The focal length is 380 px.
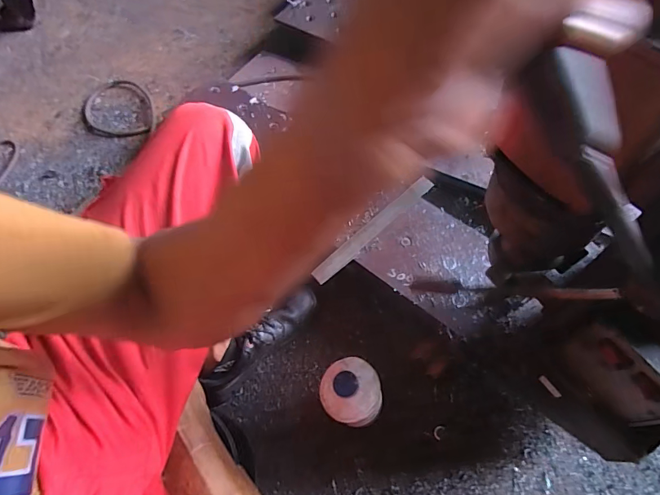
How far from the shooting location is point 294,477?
71.2 centimetres

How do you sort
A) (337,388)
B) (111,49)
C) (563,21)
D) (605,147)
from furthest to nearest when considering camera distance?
(111,49) > (337,388) > (605,147) > (563,21)

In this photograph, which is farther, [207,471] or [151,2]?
[151,2]

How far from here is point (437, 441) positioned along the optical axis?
0.698m

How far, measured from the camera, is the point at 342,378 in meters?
0.476

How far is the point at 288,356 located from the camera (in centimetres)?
81.7

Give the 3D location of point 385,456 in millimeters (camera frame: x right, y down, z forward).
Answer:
(106, 389, 706)

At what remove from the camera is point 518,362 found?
610 millimetres

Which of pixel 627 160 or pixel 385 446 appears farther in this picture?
pixel 385 446

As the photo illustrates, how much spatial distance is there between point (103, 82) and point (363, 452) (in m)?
1.320

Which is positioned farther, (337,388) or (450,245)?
(450,245)

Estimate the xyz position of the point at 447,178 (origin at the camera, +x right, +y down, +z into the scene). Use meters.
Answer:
(0.277, -0.160, 0.870)

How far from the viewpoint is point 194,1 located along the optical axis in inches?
56.56

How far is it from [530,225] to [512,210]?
0.080 feet

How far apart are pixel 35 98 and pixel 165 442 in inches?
50.03

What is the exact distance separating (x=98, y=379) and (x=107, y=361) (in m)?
0.022

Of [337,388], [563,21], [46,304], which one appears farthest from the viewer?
[337,388]

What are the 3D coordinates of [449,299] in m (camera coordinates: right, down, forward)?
(0.221, 0.094, 0.682)

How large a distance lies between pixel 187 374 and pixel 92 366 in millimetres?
118

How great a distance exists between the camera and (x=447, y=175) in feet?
2.832

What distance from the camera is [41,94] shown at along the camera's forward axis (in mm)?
1298

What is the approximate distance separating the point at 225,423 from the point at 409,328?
1.327ft

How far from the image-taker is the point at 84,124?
1.219 meters
